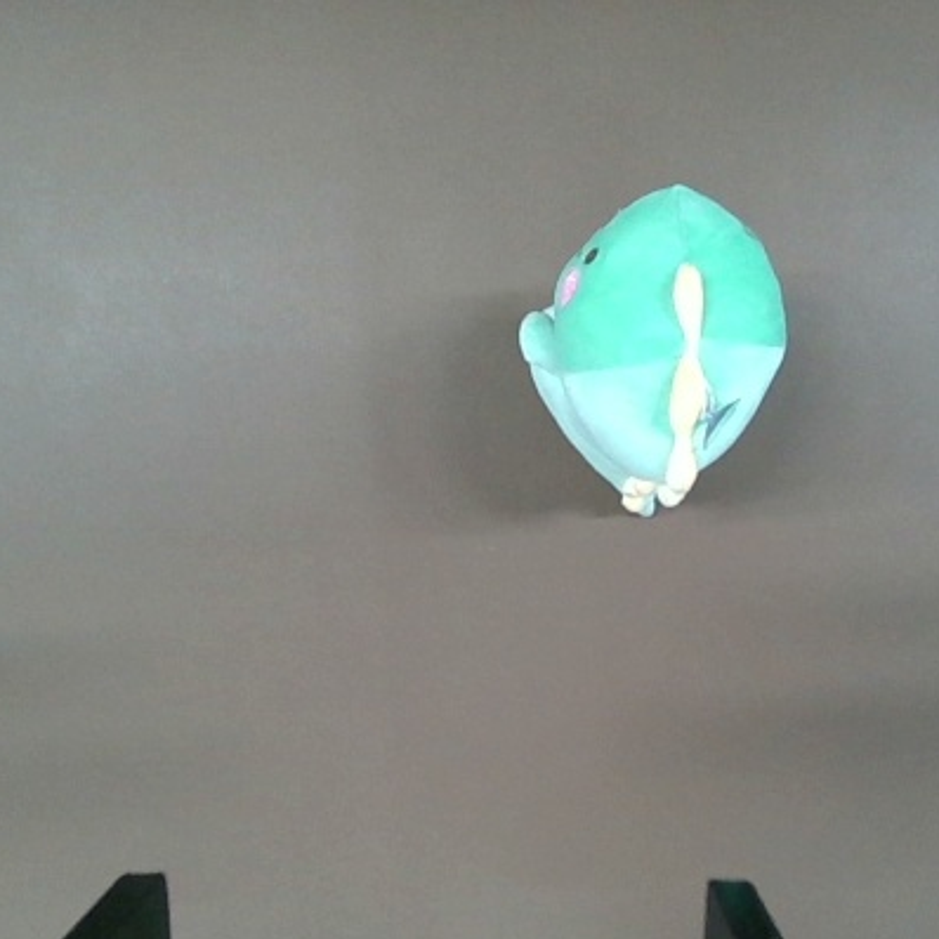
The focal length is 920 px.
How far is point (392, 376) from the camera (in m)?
0.56
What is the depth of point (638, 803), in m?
0.61
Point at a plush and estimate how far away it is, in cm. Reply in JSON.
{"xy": [654, 352], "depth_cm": 38.6}
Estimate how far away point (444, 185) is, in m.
0.54
